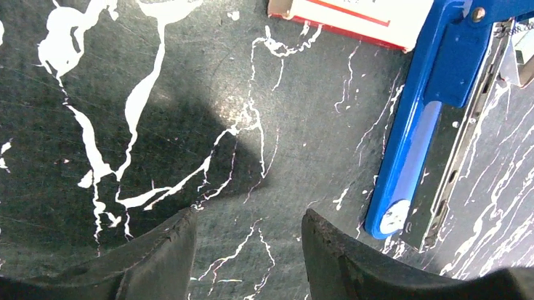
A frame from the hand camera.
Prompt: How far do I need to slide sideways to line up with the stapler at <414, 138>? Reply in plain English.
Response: 9.6 centimetres right, more or less.

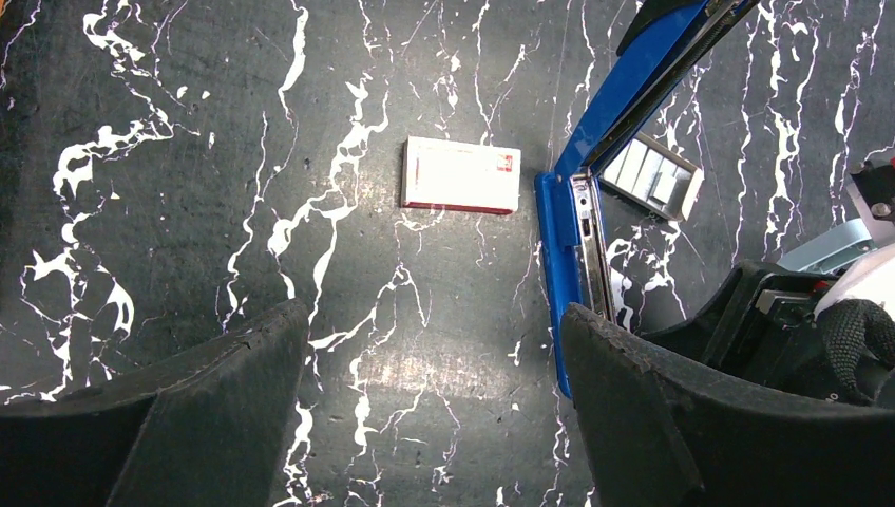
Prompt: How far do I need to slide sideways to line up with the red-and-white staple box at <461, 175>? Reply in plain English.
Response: 1.5 centimetres right, more or less.

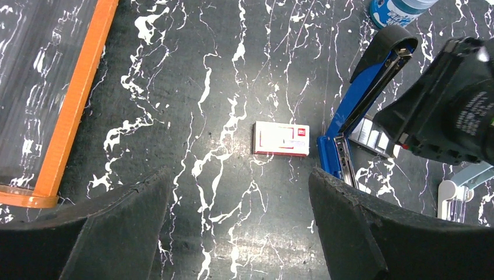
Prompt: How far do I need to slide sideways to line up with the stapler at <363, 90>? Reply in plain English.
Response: 11.7 centimetres right, more or less.

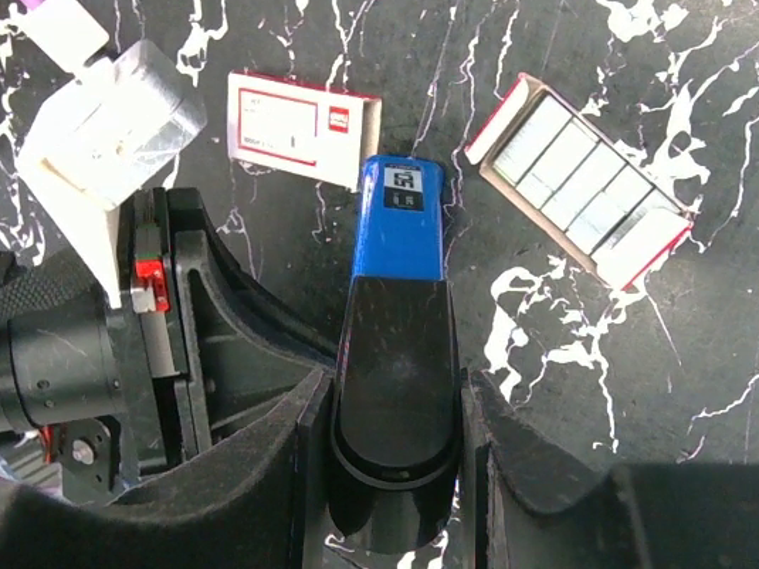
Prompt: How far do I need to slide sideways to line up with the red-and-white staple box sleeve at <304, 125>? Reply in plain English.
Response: 4.3 centimetres left, more or less.

